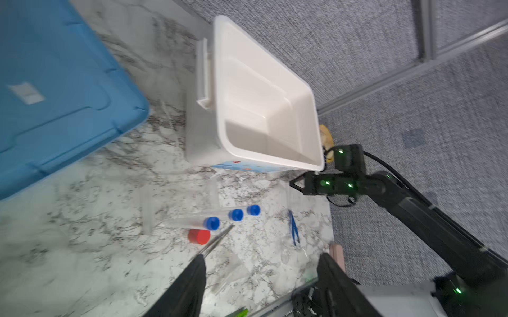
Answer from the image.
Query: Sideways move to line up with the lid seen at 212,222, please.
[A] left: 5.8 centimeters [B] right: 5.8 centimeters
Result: A
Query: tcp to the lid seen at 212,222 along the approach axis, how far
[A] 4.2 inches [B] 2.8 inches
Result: A
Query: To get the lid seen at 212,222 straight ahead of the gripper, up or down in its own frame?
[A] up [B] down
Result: B
